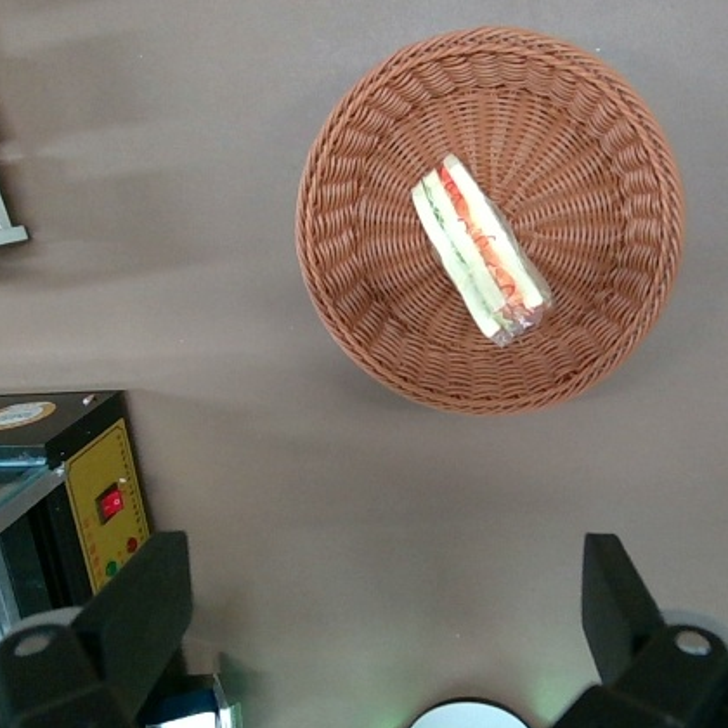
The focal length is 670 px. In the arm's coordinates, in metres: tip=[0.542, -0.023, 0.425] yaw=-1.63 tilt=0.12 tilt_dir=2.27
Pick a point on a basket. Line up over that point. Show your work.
Basket: at (550, 129)
Spot straight below the gripper: (461, 291)
Offset right in the picture ≈ 0.065 m
Offset up in the picture ≈ 0.110 m
Picture right, in the arm's axes = (cos(yaw), sin(yaw)) = (cos(-1.63), sin(-1.63)) = (-0.059, -0.998)
Picture up, in the arm's axes = (-sin(yaw), cos(yaw)) = (0.998, -0.059)
Move = offset right · picture right + offset up · picture up = 0.065 · (-0.059, -0.998) + 0.110 · (0.998, -0.059) = (0.106, -0.071) m
Target = tip + move = (0.542, -0.023) + (0.106, -0.071) = (0.648, -0.094) m
Length of the move = √(0.106² + (-0.071)²) = 0.128 m
Lined up before the move (within 0.02 m)? 0.128 ≥ 0.02, so no
